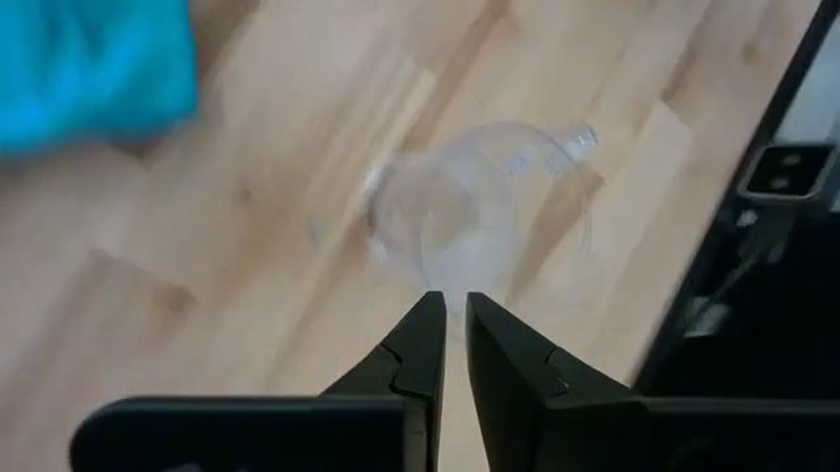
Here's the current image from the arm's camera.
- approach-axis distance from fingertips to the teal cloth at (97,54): 6.7 cm
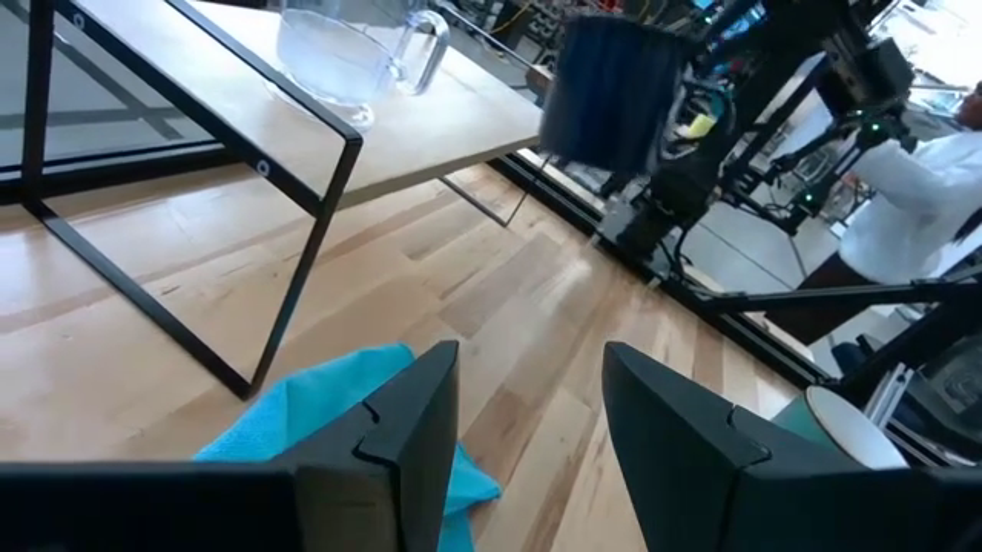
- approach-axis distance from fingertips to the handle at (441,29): 20.3 cm
